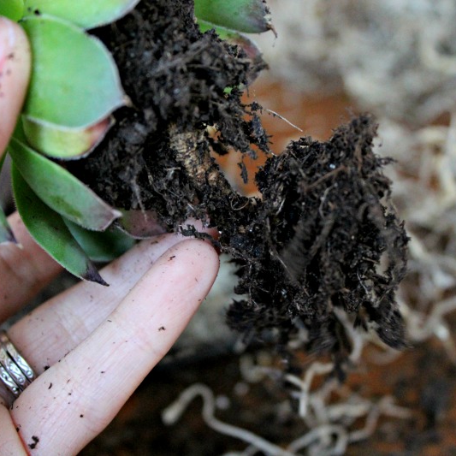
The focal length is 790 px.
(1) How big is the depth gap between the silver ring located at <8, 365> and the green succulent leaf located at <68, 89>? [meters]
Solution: 0.05 metres
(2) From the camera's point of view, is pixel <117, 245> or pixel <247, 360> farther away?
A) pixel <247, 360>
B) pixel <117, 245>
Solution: A)
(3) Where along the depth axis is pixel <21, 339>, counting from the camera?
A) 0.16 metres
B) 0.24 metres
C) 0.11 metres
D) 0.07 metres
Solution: B)
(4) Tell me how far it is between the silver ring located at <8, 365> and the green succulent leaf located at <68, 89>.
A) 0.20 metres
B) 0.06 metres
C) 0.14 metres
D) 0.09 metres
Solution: D)
